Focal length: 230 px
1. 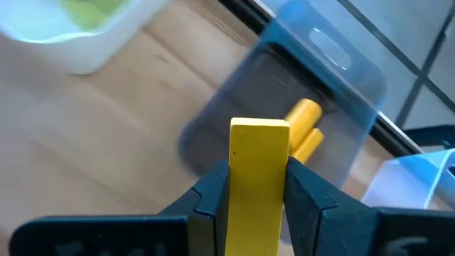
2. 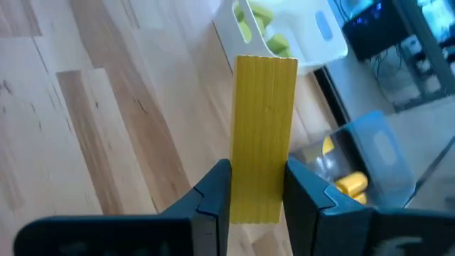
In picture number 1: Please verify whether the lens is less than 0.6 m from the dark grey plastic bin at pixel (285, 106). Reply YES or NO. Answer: YES
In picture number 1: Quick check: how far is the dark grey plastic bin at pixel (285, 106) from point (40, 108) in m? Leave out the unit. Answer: 0.261
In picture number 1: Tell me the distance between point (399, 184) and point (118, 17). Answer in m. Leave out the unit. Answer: 0.353
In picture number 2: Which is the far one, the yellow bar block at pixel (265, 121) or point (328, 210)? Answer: yellow bar block at pixel (265, 121)
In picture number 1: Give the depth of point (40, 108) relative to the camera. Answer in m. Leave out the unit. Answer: 0.217
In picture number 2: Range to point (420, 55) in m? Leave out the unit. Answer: 2.720
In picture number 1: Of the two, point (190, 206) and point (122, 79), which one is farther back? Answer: point (122, 79)
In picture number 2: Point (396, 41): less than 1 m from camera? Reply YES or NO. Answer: NO
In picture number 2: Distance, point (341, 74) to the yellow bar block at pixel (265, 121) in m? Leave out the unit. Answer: 2.500
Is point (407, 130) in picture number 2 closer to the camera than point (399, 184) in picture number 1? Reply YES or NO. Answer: NO
